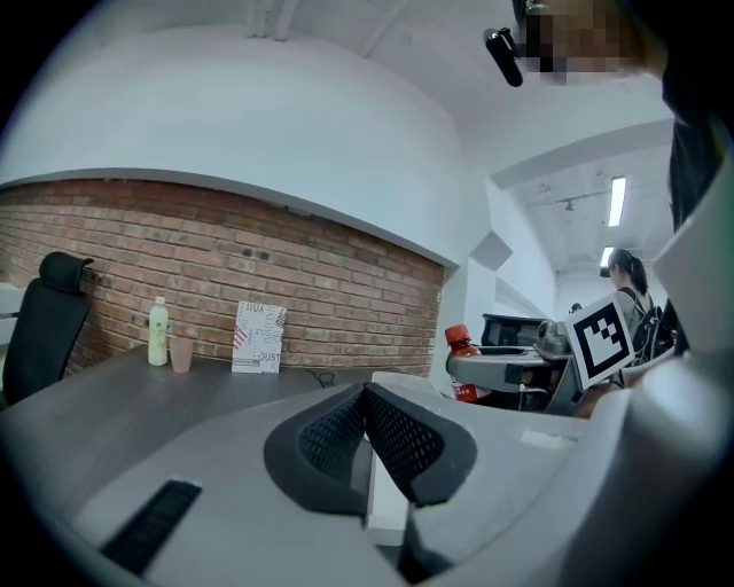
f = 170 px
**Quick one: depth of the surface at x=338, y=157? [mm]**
662 millimetres.

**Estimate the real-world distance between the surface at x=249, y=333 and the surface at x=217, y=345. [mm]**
204 millimetres.

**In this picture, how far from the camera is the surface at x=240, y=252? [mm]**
611 millimetres.

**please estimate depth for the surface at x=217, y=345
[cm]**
56 centimetres.

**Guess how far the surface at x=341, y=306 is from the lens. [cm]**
82 centimetres.

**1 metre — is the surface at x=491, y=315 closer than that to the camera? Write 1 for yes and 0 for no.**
1

